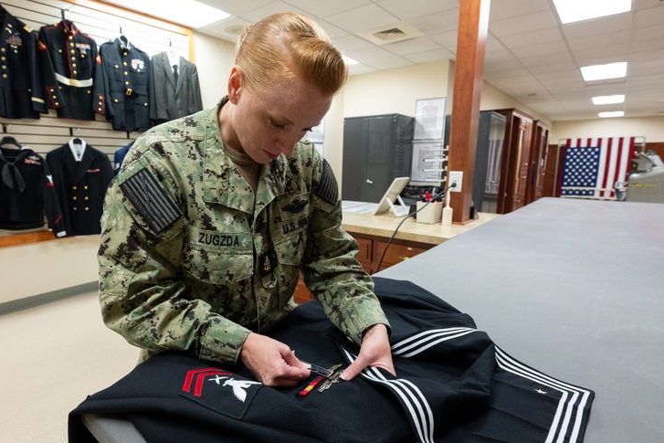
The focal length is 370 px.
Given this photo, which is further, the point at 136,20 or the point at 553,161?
the point at 553,161

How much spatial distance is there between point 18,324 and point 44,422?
5.18 feet

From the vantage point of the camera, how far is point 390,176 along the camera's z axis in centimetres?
529

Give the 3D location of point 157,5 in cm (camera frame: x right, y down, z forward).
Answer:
(-181, -222, 371)

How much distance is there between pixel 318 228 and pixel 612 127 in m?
14.2

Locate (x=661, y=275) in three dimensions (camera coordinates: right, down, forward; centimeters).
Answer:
(111, 19, 142)

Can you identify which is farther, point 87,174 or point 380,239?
point 87,174

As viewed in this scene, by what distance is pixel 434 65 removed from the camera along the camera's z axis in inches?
235

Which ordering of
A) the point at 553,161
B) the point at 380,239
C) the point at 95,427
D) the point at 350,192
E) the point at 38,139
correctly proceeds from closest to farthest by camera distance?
the point at 95,427 → the point at 380,239 → the point at 38,139 → the point at 350,192 → the point at 553,161

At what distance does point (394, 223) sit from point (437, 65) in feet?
14.0

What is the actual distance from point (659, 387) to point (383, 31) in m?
4.72

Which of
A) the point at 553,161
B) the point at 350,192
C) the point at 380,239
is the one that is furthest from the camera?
the point at 553,161

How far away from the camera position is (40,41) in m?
3.04

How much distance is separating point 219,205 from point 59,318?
323cm

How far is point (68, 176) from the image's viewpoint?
333 centimetres

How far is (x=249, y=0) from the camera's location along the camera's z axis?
368 cm

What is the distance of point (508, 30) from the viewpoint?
15.3 feet

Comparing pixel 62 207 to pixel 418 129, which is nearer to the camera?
pixel 62 207

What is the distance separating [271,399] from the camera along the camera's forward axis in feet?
1.62

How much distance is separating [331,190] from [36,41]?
3534mm

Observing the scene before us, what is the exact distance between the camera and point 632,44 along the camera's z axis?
17.3ft

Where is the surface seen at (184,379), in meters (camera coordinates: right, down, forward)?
(-0.23, 0.24, 0.54)

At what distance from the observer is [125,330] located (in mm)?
645
